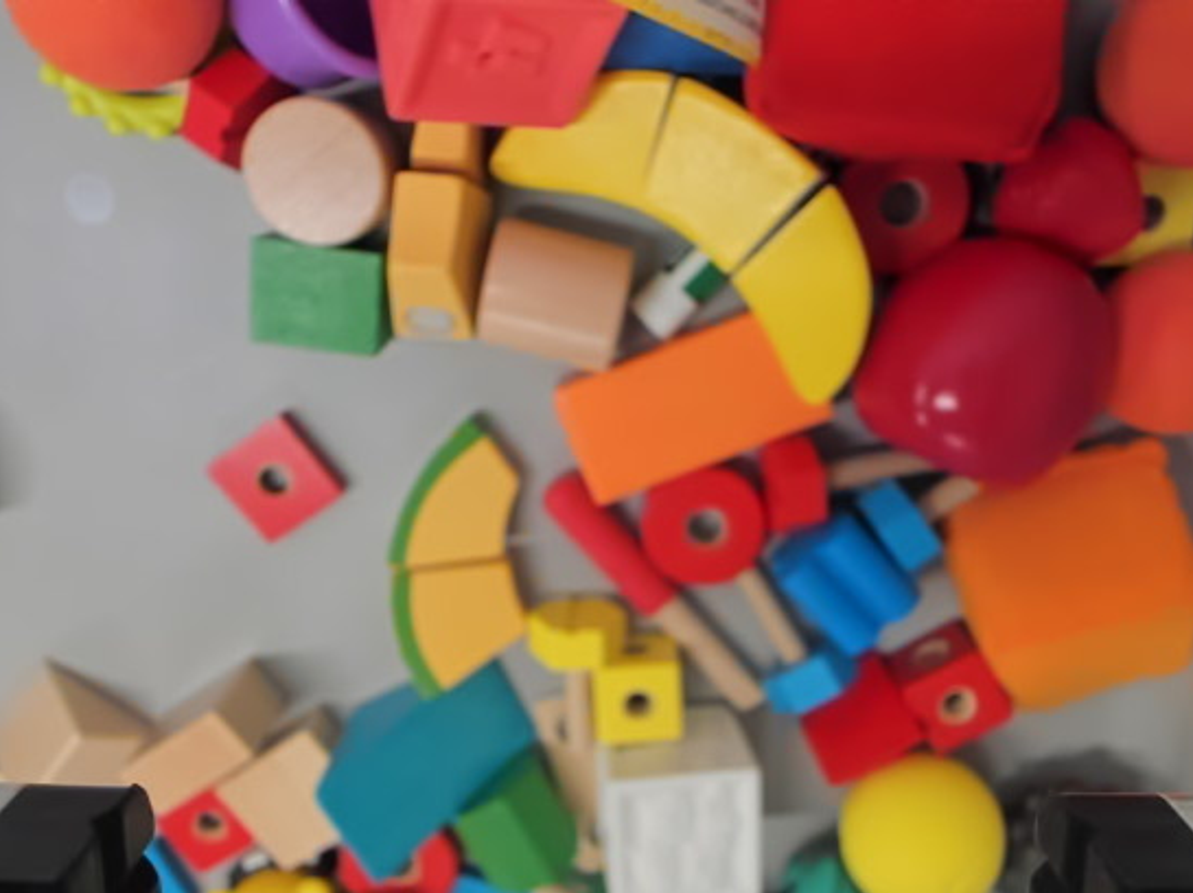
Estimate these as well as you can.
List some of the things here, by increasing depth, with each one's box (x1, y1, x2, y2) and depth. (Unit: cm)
1. red square block: [372, 0, 626, 127]; 31.0 cm
2. red square block: [179, 48, 296, 169]; 33.9 cm
3. yellow curved block: [733, 186, 873, 405]; 34.9 cm
4. green rectangular block: [250, 234, 392, 357]; 36.3 cm
5. orange rectangular block: [556, 315, 832, 503]; 38.9 cm
6. orange rectangular block: [123, 661, 285, 814]; 39.9 cm
7. red square block: [208, 416, 344, 543]; 41.2 cm
8. red square block: [887, 622, 1014, 753]; 41.6 cm
9. red square block: [801, 654, 924, 786]; 42.1 cm
10. green rectangular block: [455, 749, 578, 893]; 42.5 cm
11. orange rectangular block: [217, 709, 339, 869]; 43.3 cm
12. red square block: [158, 790, 254, 873]; 45.0 cm

